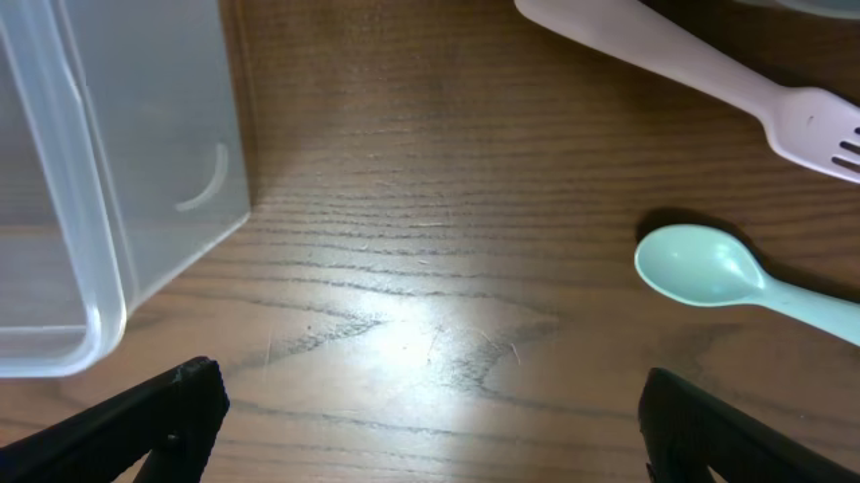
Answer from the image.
Splitting the photo down the middle, which half would be safe to throw away if the white fork at 810,121 is needed, left or right?
A. left
B. right
Answer:
A.
Does the white fork at 810,121 appear somewhere other than right of the photo's centre?
A. no
B. yes
Answer:
A.
Would a line sliding down from the top of the photo reach the white fork at 810,121 before the teal spoon at 696,266?
A. no
B. yes
Answer:
B.
